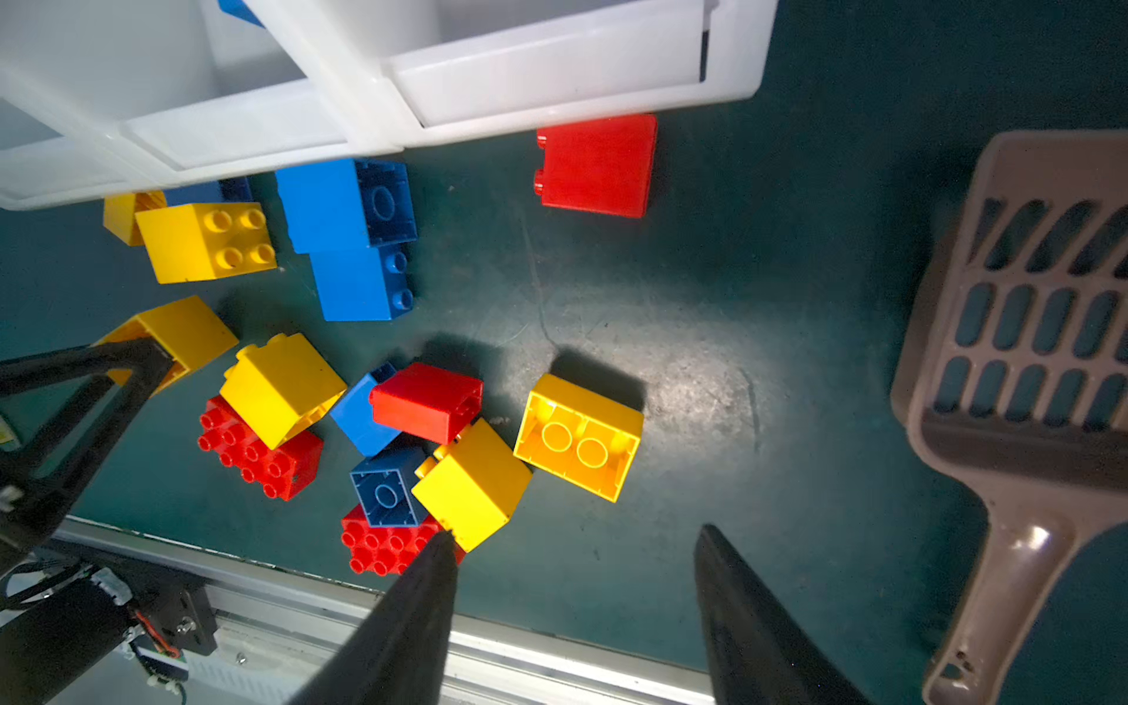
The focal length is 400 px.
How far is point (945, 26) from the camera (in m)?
0.120
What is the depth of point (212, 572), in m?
0.301
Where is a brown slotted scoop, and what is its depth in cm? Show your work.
Position in the image: (1008, 385)
Opposite edges: (1009, 133), (1009, 665)
Span in the image = 665 − 133 = 532 px
Real span ≈ 17.3 cm
Depth = focal length × real span / span in the image = 400 × 17.3 / 532 = 13.0 cm
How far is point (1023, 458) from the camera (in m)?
0.130
